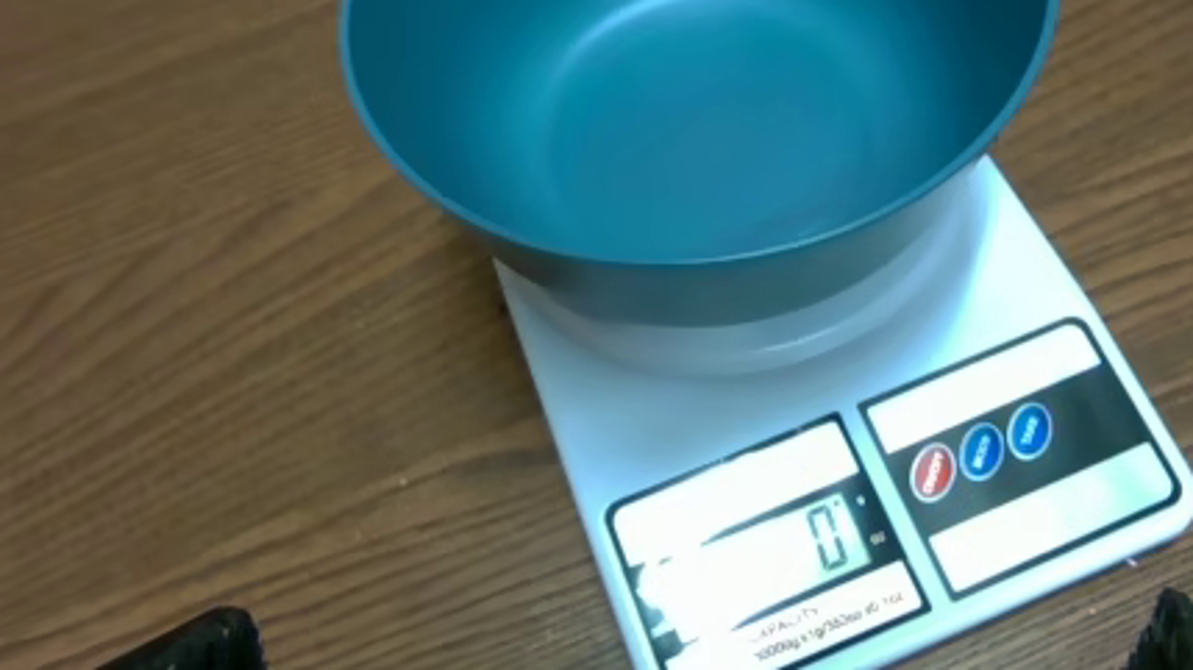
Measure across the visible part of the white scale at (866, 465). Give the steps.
Physical span ≈ 14.9 cm
Edge pixels: (583, 514), (1100, 322)
Span in the image = √((1100 - 583)² + (514 - 322)²) = 552 px
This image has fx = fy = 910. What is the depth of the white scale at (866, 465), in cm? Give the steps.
Distance from the camera = focal length × physical span / span in the image = 910 × 14.9 / 552 = 24.6 cm
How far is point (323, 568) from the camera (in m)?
0.256
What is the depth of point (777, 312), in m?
0.215
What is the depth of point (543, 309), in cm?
25.9
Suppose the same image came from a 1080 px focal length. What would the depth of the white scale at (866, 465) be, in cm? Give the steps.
Distance from the camera = focal length × physical span / span in the image = 1080 × 14.9 / 552 = 29.2 cm
